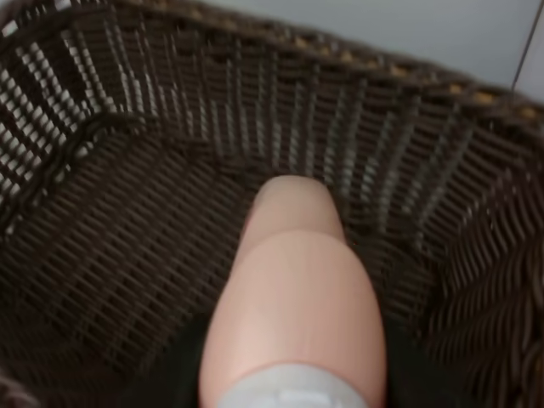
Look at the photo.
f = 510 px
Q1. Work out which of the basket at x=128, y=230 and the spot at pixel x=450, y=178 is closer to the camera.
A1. the spot at pixel x=450, y=178

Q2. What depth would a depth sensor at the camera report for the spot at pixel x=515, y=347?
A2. 15.7 centimeters

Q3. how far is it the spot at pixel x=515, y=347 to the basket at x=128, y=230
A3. 19.5 centimeters

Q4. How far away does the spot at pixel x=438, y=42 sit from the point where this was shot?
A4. 24.8 centimeters

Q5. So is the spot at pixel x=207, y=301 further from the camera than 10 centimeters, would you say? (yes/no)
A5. yes

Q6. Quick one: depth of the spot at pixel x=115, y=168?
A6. 30.0 centimeters

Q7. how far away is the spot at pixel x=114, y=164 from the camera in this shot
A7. 30.1 centimeters

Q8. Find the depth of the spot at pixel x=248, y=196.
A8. 27.9 centimeters

